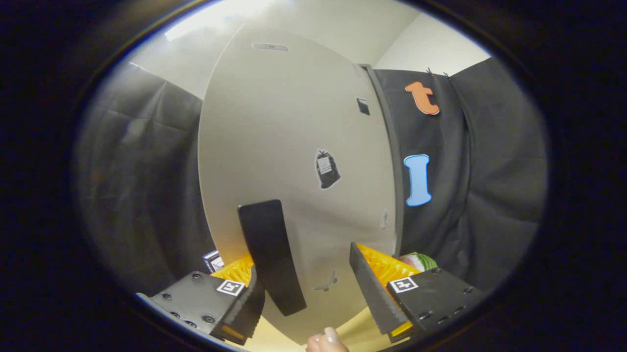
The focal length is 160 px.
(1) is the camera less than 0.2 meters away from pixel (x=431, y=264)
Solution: no
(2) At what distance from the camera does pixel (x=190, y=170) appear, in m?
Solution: 0.707 meters
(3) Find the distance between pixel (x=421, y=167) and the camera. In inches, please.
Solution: 29.8 inches
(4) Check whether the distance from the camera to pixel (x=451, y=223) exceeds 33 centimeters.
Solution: yes
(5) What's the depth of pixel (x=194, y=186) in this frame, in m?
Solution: 0.723 meters
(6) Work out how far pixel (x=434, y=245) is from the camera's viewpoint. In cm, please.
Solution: 79.1 centimeters
